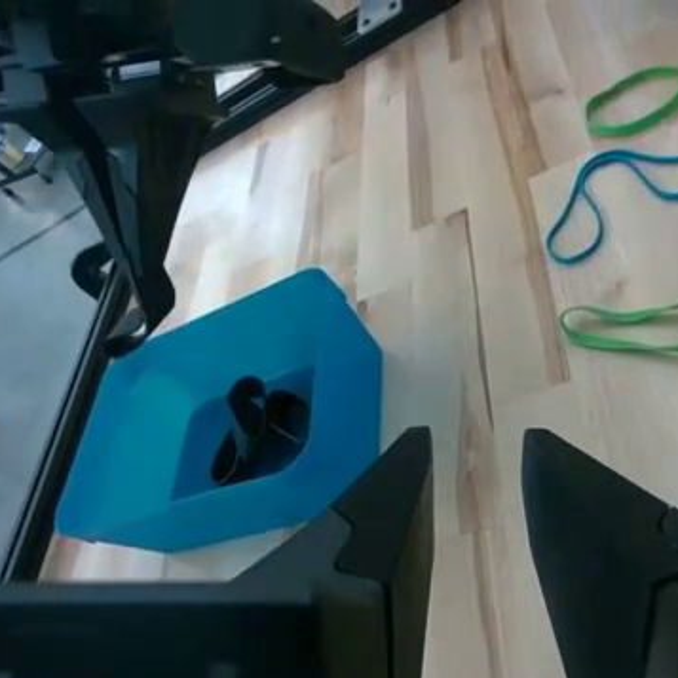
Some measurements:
Which way is the blue bin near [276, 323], left or right of the gripper jaws?
Left.
How far forward, along the gripper's axis, is the blue bin from the tips of the jaws? In inches, please.
10.3 inches.
